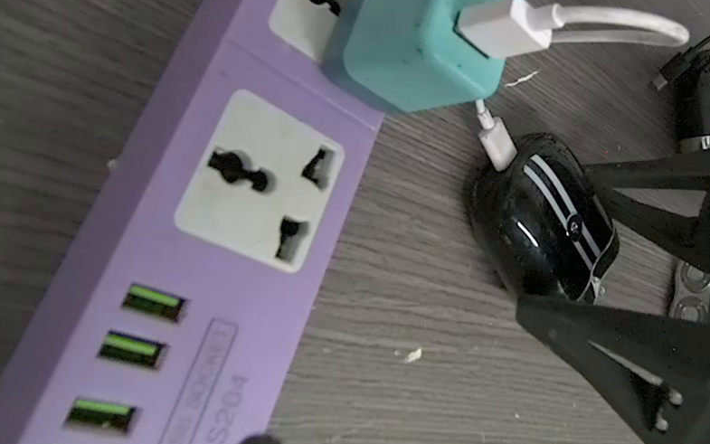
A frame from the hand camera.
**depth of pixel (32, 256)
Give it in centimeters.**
approximately 16.5 centimeters

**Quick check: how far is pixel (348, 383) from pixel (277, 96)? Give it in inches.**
approximately 3.8 inches

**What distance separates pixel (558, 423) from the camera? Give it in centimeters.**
approximately 27.8 centimeters

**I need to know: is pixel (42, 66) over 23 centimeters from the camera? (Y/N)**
N

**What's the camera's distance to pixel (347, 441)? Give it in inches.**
approximately 8.5 inches

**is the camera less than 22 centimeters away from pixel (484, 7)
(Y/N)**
Y

